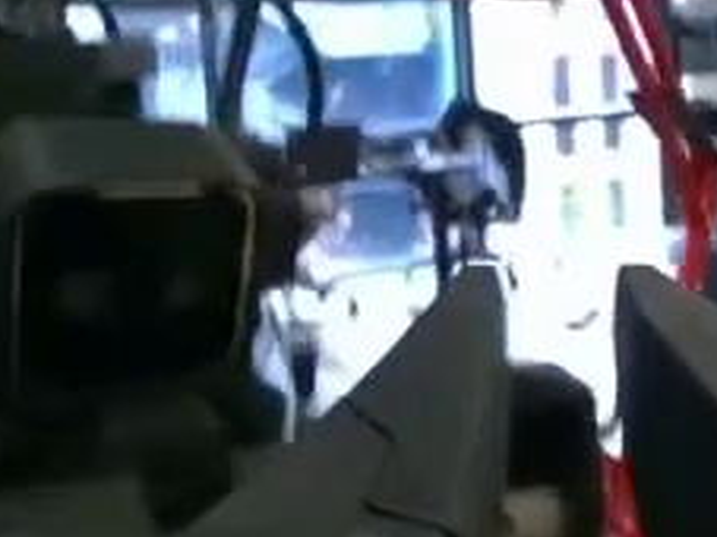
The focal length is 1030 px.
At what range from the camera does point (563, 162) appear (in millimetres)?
5217

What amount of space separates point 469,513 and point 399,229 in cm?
506.6

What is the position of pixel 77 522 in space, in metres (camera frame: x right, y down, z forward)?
(-0.048, 0.043, 0.190)

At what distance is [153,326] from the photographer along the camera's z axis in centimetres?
20.5

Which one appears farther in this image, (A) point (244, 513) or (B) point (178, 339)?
(B) point (178, 339)

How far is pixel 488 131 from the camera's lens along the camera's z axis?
518.3cm

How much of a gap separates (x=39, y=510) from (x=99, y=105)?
0.101 meters

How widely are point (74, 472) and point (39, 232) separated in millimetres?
44

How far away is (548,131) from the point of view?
519.6 centimetres

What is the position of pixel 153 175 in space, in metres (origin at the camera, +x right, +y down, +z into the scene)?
(-0.038, -0.018, 0.197)

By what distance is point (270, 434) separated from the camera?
0.213 metres

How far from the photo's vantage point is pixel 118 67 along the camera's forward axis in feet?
0.849

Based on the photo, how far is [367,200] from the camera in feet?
16.595

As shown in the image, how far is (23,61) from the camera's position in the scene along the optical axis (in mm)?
244

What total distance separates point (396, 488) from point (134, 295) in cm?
14.4

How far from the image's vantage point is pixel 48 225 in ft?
0.633

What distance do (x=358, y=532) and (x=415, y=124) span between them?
5.069 meters

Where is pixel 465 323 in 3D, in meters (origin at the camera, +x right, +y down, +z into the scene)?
(0.009, 0.005, 0.090)

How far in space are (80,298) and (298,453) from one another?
13.8 centimetres
